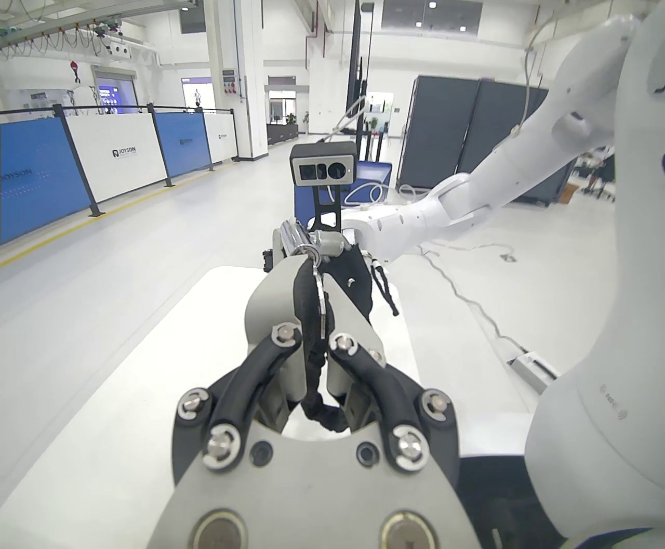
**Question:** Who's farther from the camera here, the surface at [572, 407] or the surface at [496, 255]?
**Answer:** surface at [496, 255]

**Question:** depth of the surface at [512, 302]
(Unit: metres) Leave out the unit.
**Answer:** 1.69

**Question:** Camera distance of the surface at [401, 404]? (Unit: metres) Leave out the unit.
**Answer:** 0.07

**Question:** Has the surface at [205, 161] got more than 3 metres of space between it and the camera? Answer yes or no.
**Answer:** Yes

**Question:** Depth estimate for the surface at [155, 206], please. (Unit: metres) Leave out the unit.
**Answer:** 3.12

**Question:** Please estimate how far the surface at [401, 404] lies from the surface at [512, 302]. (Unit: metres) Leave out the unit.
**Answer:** 2.11

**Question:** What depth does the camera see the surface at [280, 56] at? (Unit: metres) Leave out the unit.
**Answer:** 5.74

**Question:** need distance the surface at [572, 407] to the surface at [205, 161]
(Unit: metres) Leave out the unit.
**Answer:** 5.35

